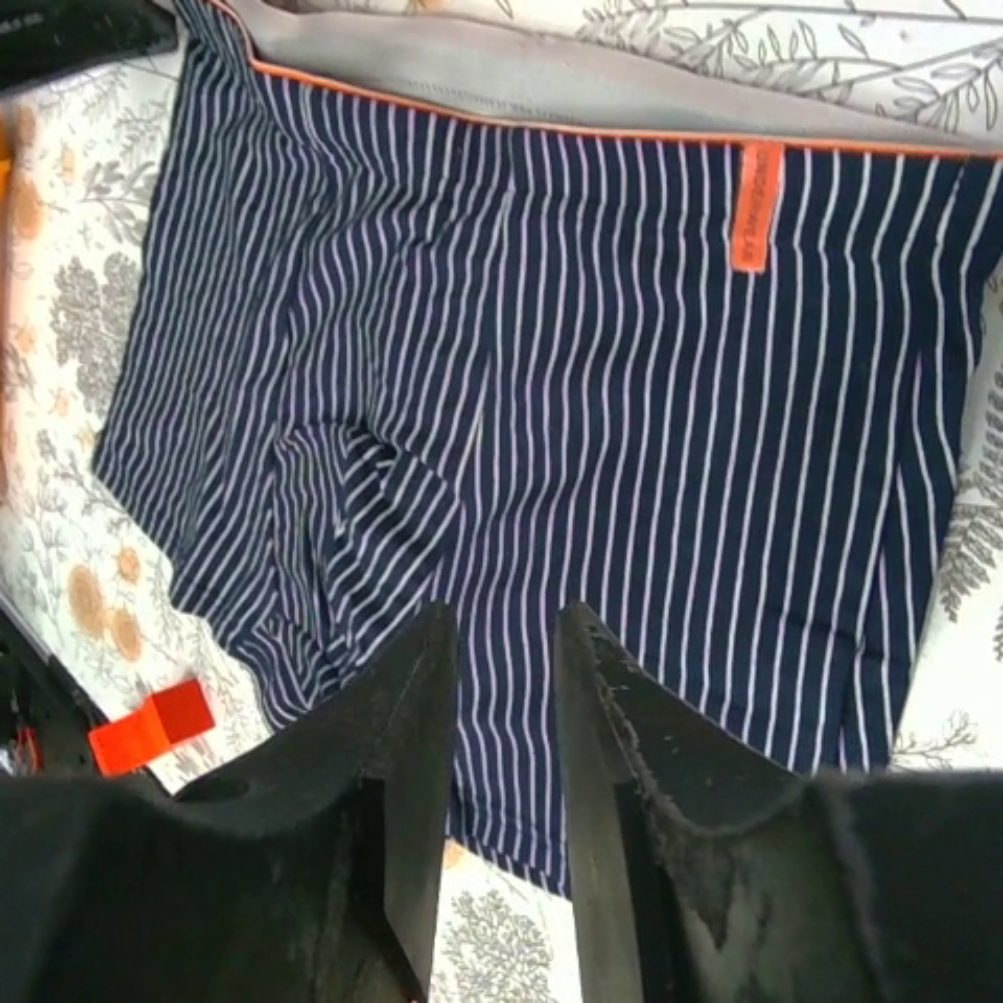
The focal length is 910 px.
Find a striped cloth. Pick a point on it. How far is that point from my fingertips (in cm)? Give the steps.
Where the fingertips would meet: at (505, 623), depth ≈ 14.9 cm
Striped cloth: at (485, 398), depth ≈ 27.7 cm
Ahead = object depth − fingertip depth = 27.7 − 14.9 = 12.8 cm
Right of the fingertips ≈ -0.7 cm
Down from the fingertips ≈ -5.3 cm
Distance = √(ahead² + right² + down²) = √(12.8² + (-0.7)² + (-5.3)²) = 13.9 cm
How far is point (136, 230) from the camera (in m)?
0.394
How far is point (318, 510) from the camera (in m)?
0.334
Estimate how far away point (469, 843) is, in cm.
31.8
